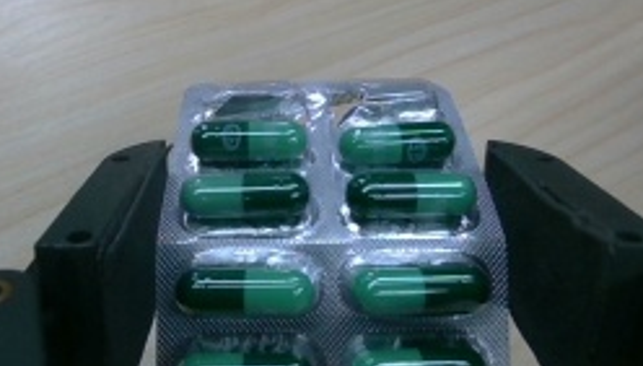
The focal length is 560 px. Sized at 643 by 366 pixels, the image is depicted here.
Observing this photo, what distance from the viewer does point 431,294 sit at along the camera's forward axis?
0.271 feet

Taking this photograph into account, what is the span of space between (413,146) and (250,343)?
0.041 metres

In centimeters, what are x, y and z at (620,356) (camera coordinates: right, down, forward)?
(3.7, 2.2, 7.5)

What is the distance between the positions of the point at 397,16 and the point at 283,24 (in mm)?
46

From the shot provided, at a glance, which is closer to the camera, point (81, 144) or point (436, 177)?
point (436, 177)

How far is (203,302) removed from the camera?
8.1cm

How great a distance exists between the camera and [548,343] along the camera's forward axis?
84 mm

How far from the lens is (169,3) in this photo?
0.206 metres

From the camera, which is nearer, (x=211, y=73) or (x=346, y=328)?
(x=346, y=328)

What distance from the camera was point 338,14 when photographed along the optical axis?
0.216 m

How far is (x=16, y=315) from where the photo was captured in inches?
2.37

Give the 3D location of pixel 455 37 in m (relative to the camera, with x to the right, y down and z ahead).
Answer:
(0.052, -0.057, 0.220)

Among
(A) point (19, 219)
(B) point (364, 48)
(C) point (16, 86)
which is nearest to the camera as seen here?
(A) point (19, 219)

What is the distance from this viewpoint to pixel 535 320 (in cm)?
8.7

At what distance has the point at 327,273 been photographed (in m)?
0.086

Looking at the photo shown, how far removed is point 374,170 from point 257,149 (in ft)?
0.066

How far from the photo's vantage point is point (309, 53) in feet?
0.671

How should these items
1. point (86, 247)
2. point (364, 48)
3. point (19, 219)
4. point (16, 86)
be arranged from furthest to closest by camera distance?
1. point (364, 48)
2. point (16, 86)
3. point (19, 219)
4. point (86, 247)

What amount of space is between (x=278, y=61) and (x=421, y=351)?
0.139 m

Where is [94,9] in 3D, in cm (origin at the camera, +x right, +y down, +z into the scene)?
(-8.4, -6.5, 19.9)

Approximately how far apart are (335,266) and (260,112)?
32 millimetres

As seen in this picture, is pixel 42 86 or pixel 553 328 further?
pixel 42 86

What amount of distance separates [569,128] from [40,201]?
178 millimetres
